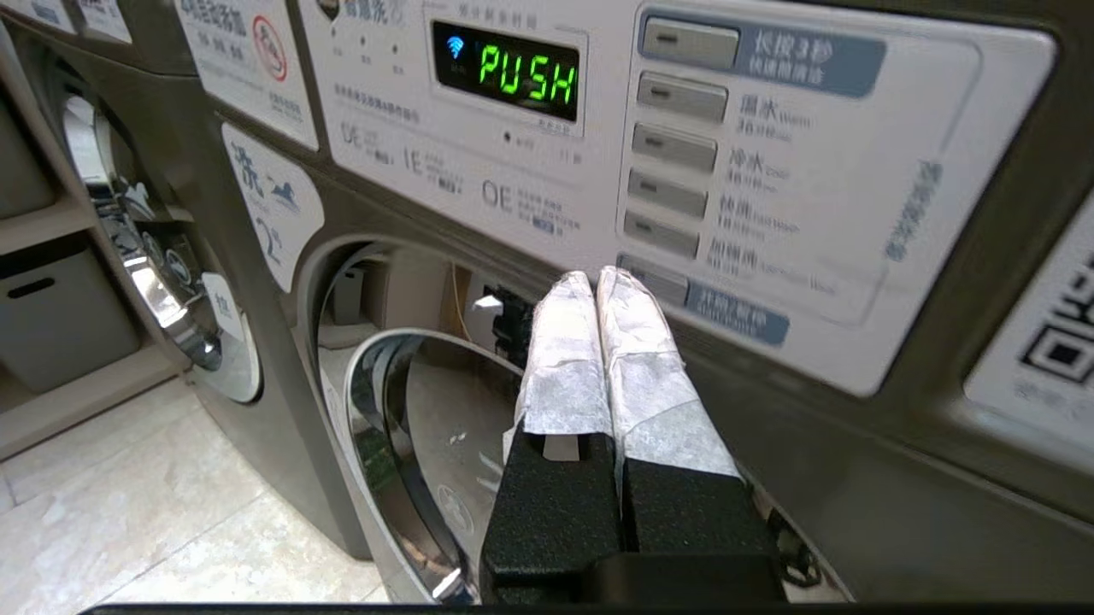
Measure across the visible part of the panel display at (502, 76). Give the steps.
True size ≈ 2.3 cm
Edges: (498, 100), (511, 37)
Size in the image = √((511 - 498)² + (100 - 37)²) = 64 px
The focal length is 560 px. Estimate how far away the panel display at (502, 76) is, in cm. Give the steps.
Distance from the camera = focal length × true size / size in the image = 560 × 2.3 / 64 = 20.1 cm
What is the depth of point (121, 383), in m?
1.377
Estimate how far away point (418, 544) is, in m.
0.609
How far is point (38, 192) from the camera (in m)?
1.174
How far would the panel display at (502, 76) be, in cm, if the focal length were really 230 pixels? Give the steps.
Distance from the camera = focal length × true size / size in the image = 230 × 2.3 / 64 = 8.3 cm
